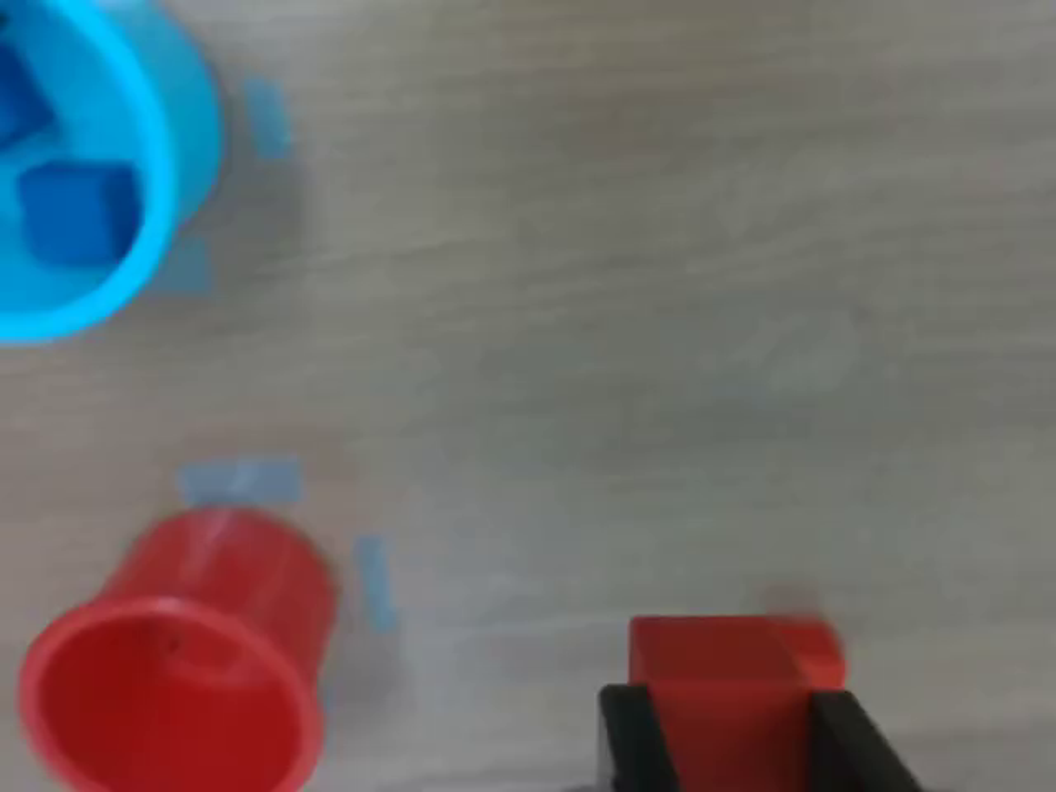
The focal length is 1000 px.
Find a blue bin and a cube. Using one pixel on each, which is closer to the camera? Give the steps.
Blue bin: at (122, 78), depth ≈ 23.9 cm
Cube: at (83, 213), depth ≈ 29.5 cm
Compare the depths: 23.9 < 29.5
Closer: blue bin
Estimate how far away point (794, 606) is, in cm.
38.8
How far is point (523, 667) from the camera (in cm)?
40.1
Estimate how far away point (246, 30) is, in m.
0.304
